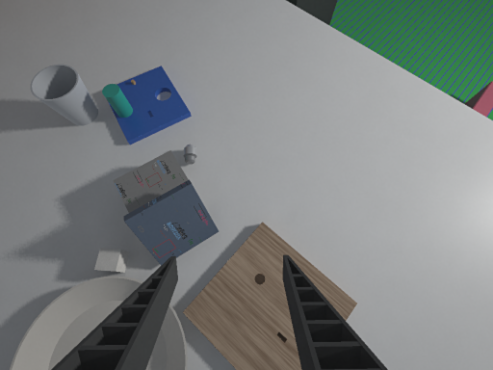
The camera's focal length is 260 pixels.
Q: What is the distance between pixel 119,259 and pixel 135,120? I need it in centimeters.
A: approx. 27.5 cm
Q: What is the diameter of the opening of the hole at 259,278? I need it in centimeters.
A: approx. 1.7 cm
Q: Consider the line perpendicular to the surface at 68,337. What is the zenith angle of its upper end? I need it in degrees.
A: approx. 0 degrees
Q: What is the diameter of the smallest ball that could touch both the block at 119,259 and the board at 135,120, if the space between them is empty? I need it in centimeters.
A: approx. 20.7 cm
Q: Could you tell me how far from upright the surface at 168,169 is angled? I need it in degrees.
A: approx. 90 degrees
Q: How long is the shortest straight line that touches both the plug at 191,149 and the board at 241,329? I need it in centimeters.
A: approx. 17.2 cm
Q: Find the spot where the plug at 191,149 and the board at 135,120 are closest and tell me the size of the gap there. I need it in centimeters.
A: approx. 6.8 cm
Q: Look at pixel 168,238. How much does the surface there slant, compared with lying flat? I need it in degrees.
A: approx. 52 degrees
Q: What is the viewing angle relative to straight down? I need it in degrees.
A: approx. 21 degrees
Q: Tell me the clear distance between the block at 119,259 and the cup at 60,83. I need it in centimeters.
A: approx. 26.5 cm
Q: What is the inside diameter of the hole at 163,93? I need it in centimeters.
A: approx. 3.5 cm
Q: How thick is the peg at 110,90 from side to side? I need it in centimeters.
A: approx. 3.2 cm
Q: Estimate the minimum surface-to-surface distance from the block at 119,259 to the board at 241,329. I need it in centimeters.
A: approx. 12.0 cm
